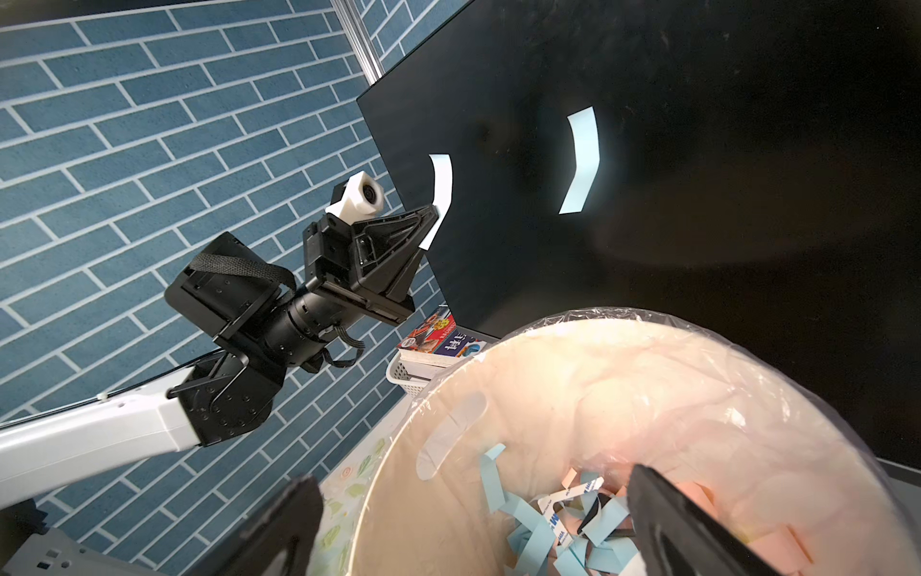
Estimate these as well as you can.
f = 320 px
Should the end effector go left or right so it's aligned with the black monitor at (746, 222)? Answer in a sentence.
Measured against the claw, the black monitor at (746, 222) lies right.
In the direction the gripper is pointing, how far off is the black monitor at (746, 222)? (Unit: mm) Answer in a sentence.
The approach depth from the fingertips to the black monitor at (746, 222) is about 142 mm.
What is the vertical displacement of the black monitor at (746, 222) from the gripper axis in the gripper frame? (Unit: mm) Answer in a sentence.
The gripper-frame vertical offset from the gripper line to the black monitor at (746, 222) comes out to 36 mm up.
